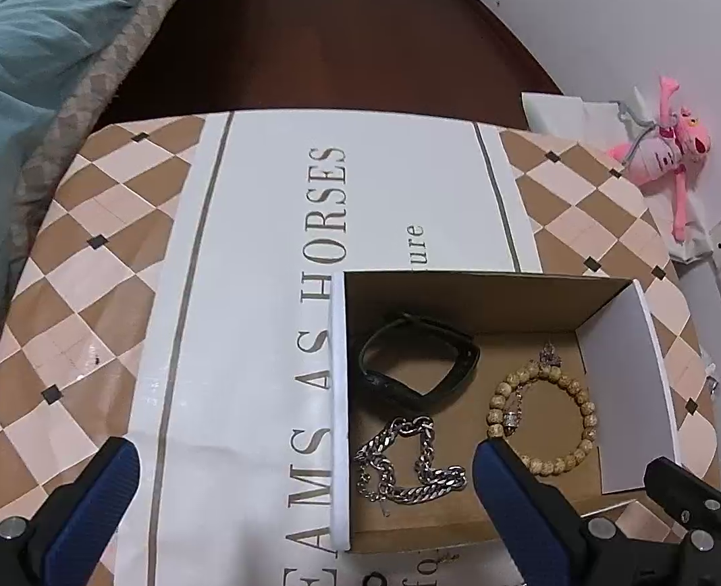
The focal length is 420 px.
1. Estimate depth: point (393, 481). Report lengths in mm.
approx. 208mm
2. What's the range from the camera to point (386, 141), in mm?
approx. 339mm
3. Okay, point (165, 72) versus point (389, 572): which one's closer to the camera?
point (389, 572)
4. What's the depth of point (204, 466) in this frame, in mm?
approx. 201mm
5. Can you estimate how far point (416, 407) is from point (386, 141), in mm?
approx. 232mm
